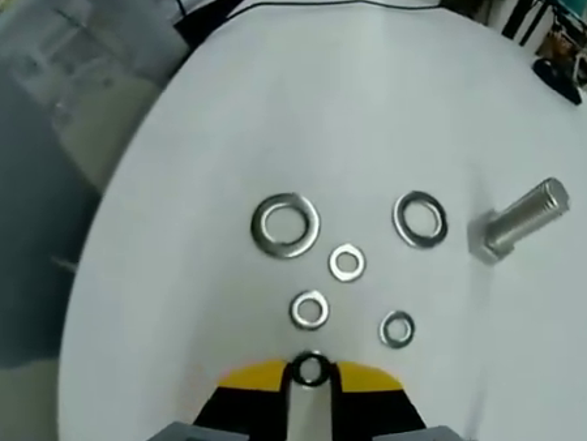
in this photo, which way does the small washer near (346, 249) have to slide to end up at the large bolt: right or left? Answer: right
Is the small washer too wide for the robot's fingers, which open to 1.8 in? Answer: no
